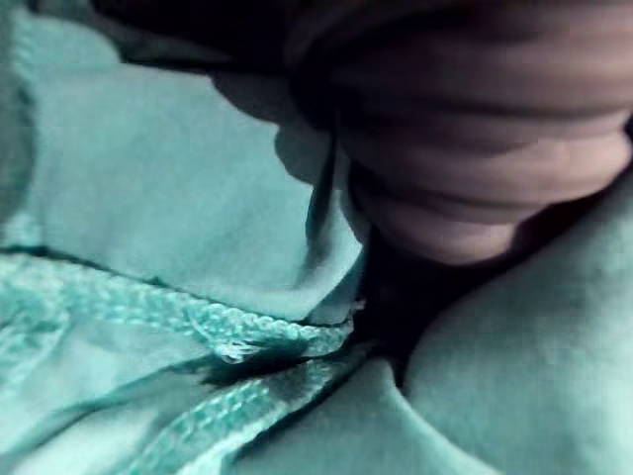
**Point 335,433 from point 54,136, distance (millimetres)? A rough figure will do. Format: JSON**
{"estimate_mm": 93}

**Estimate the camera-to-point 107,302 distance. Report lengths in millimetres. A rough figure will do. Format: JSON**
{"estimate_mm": 66}

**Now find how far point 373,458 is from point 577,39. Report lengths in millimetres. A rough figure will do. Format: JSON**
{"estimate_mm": 104}

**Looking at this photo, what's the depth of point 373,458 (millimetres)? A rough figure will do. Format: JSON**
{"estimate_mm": 61}

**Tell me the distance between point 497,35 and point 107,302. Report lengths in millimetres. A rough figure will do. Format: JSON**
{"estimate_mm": 109}

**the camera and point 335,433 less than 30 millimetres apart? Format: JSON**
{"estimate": false}

